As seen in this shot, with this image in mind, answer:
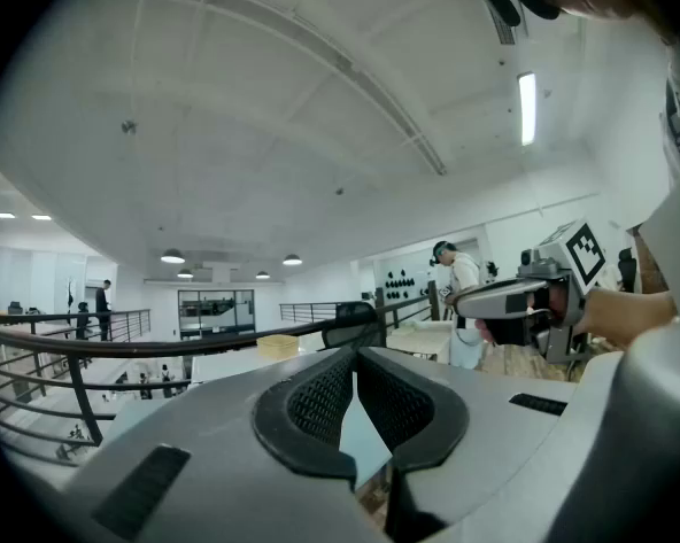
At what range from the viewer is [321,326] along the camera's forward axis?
1239 mm

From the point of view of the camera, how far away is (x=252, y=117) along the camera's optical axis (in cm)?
178.3

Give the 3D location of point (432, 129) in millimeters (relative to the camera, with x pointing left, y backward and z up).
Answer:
(-1417, -1995, 2216)

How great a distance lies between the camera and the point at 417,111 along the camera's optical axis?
1727mm

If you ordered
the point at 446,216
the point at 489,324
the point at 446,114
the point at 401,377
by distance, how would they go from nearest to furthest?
the point at 401,377 < the point at 489,324 < the point at 446,114 < the point at 446,216

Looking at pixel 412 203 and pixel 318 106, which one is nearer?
pixel 318 106

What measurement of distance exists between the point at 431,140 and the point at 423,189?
3.959ft

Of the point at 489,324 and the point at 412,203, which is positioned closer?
the point at 489,324

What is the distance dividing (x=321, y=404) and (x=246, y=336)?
1.05 meters

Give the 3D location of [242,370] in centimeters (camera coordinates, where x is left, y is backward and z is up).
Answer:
(30.5, -47.2, -31.1)

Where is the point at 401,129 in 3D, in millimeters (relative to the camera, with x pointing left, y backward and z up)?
(-886, -2008, 2105)

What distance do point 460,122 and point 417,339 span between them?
322.4 centimetres

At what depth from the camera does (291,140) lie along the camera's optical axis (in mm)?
2291

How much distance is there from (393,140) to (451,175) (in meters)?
1.56

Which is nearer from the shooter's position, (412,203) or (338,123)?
(338,123)

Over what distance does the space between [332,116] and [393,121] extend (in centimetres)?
87.4

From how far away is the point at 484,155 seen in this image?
2.41 metres

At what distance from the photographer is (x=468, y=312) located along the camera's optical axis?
171 millimetres

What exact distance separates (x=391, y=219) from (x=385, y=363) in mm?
4043

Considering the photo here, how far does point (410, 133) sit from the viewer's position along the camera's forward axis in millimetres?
2094

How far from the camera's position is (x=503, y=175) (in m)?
2.32

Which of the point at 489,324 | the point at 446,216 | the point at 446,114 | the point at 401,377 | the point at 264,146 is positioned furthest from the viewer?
the point at 446,216

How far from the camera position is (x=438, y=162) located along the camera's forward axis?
2671 mm
